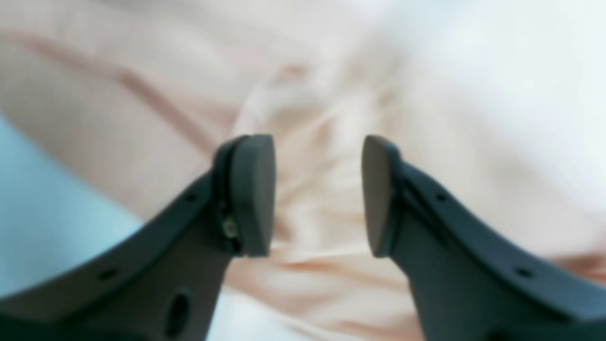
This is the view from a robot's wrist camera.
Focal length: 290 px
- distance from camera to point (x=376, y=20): 203 millimeters
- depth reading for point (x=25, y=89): 212 millimeters
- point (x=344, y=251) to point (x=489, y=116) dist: 142 millimeters
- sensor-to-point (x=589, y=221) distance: 194 millimeters
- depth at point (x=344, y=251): 208 millimeters
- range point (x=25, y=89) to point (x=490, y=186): 340 millimeters
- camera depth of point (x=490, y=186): 200 millimeters
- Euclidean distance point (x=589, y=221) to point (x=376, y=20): 209 millimeters
